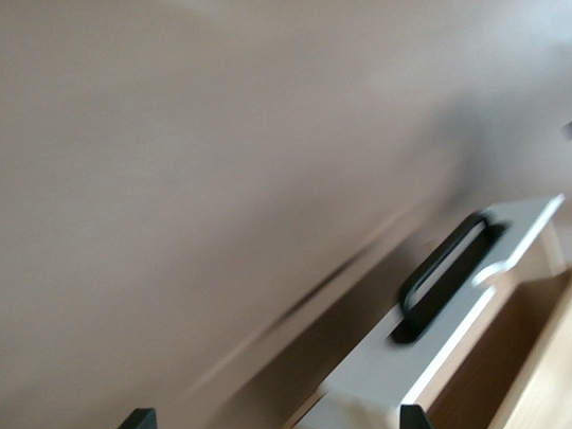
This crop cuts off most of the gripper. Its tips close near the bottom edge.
Q: For alignment with the handle at column 419, row 315, would you move the gripper left or right? Reply in plain English.
A: Right.
Q: Tool tip moves 100 millimetres along its heading. Still short of the handle at column 419, row 315 afterwards?
A: Yep
